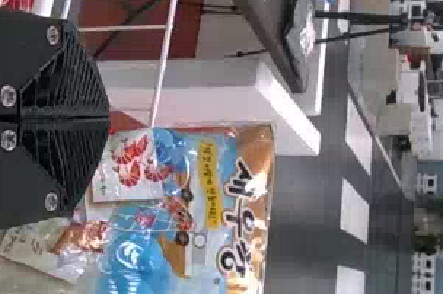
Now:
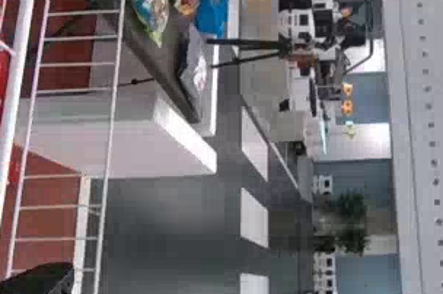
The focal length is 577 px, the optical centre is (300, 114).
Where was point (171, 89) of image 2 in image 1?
[275, 50]
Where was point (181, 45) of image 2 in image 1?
[288, 5]
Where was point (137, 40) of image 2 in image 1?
out of view
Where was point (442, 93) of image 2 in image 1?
out of view
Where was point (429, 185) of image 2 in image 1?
out of view
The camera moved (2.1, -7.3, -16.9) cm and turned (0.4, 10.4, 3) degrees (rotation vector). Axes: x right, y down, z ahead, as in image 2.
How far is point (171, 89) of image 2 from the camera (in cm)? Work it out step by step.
In image 1: (275, 50)
Lens distortion: small
Corrected for the turn = (275, 50) rotated by (-0.4, -10.4, -3) degrees = (165, 57)
Parallax in y = 57 - 89 = -32 px
Pixels from centre = 57 - 114 = -57 px
Depth = (focal length * move down - pixels from centre * move ahead) / parallax = (577 * (-7.3) - (-57) * (-16.9)) / (-32) = (-4212.1 - 963.3) / (-32) = -5175.4 / (-32) = 161.7 cm
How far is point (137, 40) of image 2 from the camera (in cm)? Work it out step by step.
In image 1: out of view, so can't triangulate
Estimated depth ~ 134.2 cm
